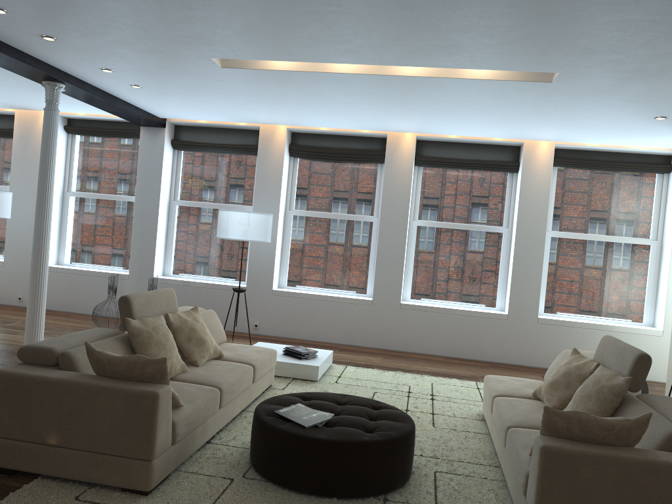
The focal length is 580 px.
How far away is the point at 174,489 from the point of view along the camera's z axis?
10.6ft

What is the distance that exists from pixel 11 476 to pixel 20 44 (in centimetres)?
392

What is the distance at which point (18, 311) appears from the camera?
8.59m

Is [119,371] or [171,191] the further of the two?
[171,191]

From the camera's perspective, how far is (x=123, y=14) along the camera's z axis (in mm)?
4311

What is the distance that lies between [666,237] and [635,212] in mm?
513

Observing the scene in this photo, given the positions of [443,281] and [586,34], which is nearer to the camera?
[586,34]

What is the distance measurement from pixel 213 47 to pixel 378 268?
4112mm

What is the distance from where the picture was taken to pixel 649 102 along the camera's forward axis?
5385 millimetres

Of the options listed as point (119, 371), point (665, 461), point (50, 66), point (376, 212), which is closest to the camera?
point (665, 461)

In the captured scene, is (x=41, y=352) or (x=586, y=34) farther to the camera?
(x=586, y=34)

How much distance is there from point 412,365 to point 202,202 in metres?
4.05

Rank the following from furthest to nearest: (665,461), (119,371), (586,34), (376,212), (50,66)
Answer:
(376,212) → (50,66) → (586,34) → (119,371) → (665,461)

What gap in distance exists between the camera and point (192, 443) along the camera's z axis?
3641mm

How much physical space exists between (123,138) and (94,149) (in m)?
0.51

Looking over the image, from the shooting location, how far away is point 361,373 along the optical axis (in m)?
6.46

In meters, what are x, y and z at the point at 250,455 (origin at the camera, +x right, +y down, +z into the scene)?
(-0.54, 1.28, 3.67)

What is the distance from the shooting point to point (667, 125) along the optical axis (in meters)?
6.19

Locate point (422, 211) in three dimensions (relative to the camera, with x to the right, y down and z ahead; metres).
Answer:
(1.25, -0.58, 8.40)

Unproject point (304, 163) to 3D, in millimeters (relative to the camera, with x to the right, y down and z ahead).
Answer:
(-464, -1314, 8662)

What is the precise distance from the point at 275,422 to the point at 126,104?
545 centimetres

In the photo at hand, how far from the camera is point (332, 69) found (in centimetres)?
533

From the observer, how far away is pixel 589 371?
4103 millimetres
